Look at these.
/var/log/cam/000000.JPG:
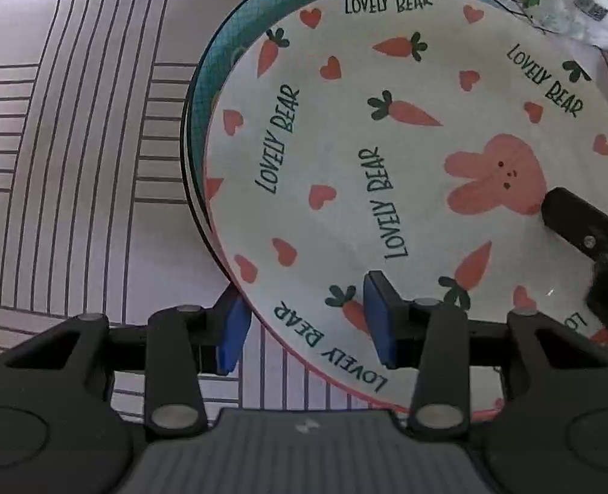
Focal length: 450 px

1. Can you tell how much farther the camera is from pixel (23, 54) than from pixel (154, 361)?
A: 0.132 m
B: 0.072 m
A
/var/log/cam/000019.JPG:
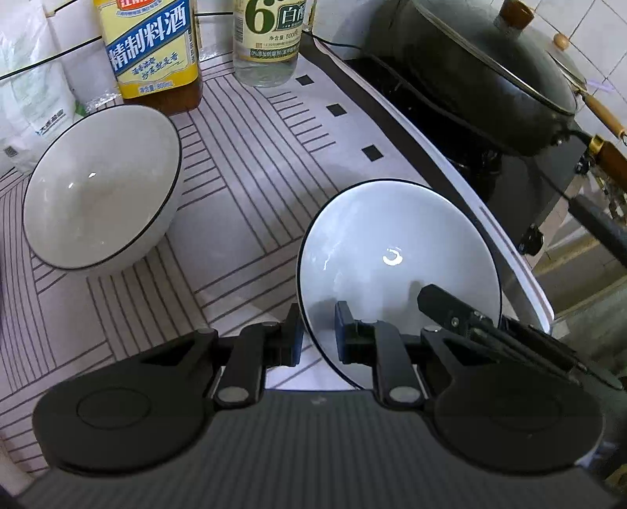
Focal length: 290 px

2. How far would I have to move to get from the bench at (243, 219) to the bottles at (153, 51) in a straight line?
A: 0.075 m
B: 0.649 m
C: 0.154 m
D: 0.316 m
C
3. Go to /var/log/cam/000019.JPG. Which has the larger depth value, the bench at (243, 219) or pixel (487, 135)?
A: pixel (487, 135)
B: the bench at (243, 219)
A
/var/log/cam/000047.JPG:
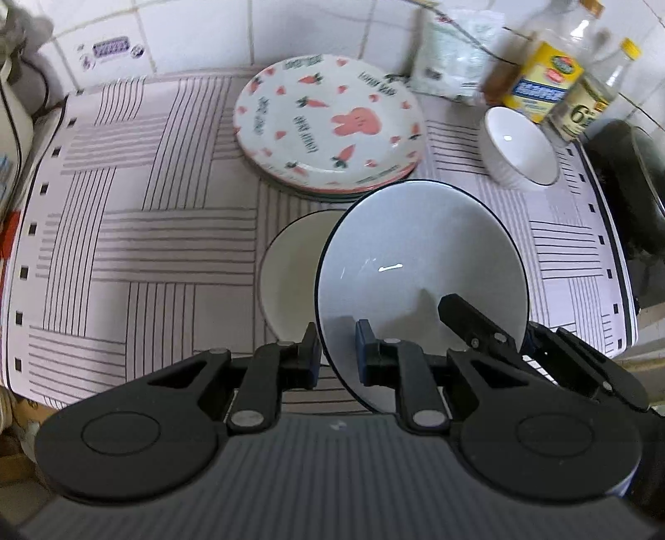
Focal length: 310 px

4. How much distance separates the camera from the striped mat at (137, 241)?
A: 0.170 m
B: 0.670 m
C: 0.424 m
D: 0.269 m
D
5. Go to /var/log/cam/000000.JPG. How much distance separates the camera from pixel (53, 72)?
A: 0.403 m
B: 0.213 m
B
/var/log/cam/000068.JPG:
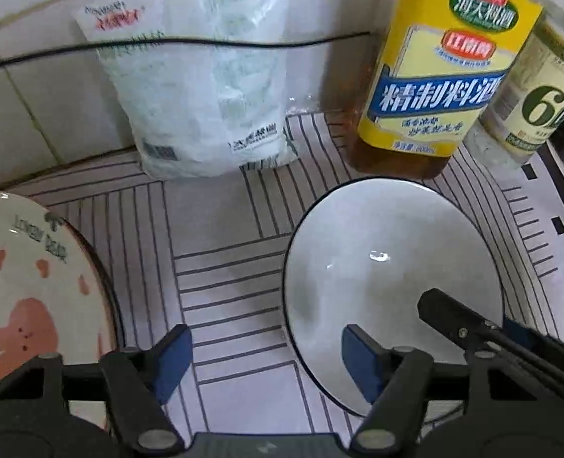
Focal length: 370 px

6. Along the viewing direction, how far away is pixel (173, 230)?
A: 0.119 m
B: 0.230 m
B
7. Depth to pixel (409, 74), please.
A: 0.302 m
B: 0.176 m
B
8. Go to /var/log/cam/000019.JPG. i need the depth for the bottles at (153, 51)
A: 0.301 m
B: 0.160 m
B
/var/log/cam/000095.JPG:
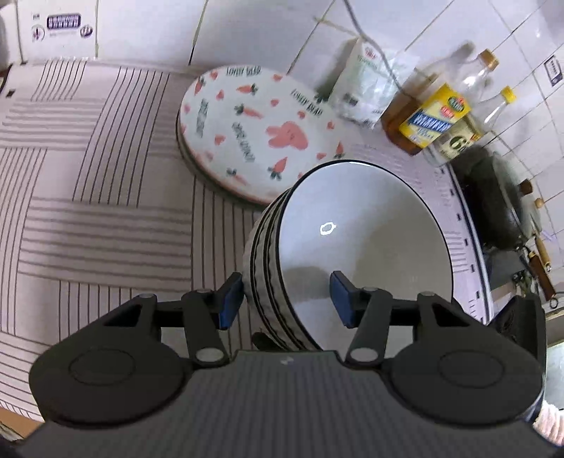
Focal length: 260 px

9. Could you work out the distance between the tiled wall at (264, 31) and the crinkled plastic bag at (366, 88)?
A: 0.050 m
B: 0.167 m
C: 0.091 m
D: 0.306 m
B
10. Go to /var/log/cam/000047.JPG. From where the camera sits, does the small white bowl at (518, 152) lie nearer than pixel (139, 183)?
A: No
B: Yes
A
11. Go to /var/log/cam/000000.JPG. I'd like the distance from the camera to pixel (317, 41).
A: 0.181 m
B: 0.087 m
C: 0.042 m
A
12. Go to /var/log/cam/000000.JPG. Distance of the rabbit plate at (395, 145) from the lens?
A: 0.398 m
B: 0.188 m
B
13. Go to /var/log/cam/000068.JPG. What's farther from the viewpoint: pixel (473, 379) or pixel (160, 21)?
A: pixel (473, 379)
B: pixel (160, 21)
B
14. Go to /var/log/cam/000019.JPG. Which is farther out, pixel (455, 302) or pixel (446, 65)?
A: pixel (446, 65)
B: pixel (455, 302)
A
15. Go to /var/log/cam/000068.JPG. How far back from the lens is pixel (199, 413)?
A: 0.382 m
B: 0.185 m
B
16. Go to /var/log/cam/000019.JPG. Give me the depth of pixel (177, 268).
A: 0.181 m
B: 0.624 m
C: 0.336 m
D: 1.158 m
A
